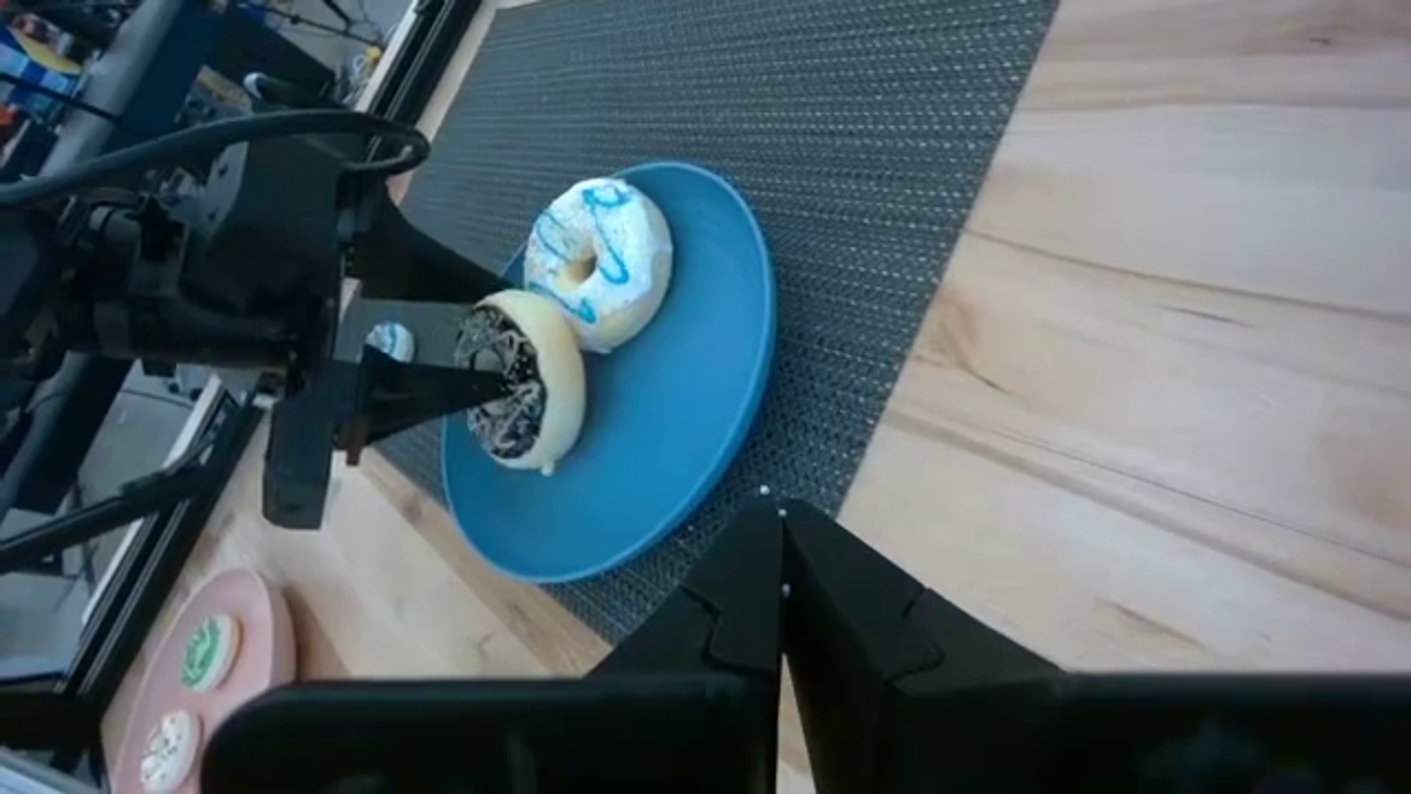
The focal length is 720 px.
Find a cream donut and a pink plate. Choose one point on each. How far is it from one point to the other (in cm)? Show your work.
Cream donut: pixel (600, 241), depth: about 32.7 cm
Pink plate: pixel (237, 594), depth: about 48.7 cm
Offset in the image plane: about 34.2 cm
Depth offset = 48.7 - 32.7 = 16.0 cm
Distance = sqrt(offset in the image plane^2 + depth offset^2) = sqrt(34.2^2 + 16.0^2) = 37.8 cm
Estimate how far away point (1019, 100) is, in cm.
26.8
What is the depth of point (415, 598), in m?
0.391
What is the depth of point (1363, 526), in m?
0.171
